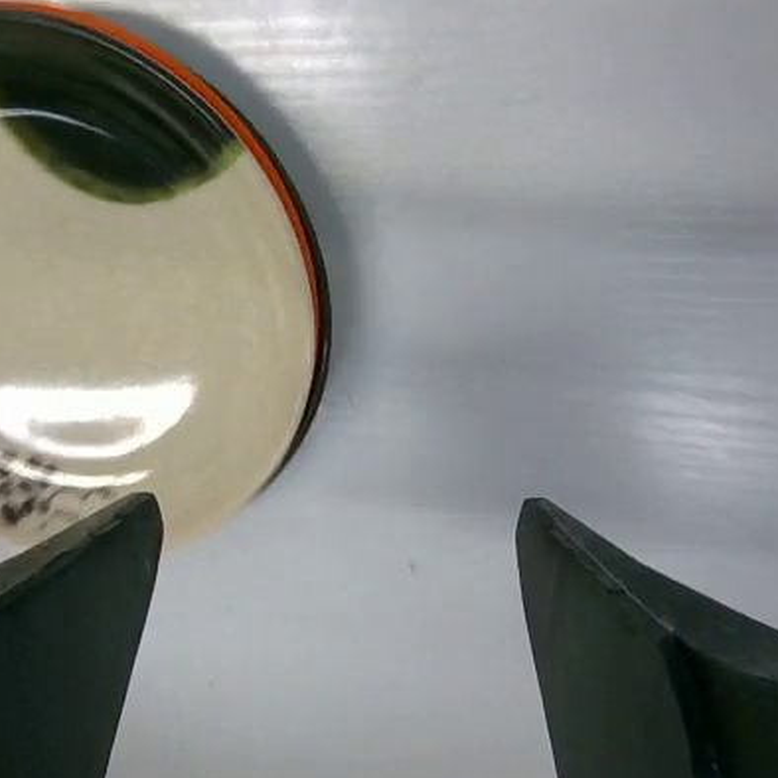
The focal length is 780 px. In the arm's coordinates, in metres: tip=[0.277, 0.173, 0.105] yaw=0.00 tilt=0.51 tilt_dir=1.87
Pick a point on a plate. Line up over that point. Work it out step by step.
Plate: at (52, 289)
Spot straight below the gripper: (398, 365)
Gap right in the image ≈ -0.107 m
Gap up in the image ≈ 0.020 m
Image right, in the arm's axes = (cos(yaw), sin(yaw)) = (cos(0.00), sin(0.00)) = (1.000, 0.000)
Image up, in the arm's axes = (-sin(yaw), cos(yaw)) = (0.000, 1.000)
Move = gap right × image right + gap up × image up = -0.107 × (1.000, 0.000) + 0.020 × (0.000, 1.000) = (-0.107, 0.020) m
Target = tip + move = (0.277, 0.173) + (-0.107, 0.020) = (0.170, 0.193) m
Distance to move = √((-0.107)² + 0.020²) = 0.109 m
Already lined up (within 0.02 m)? 0.109 ≥ 0.02, so no
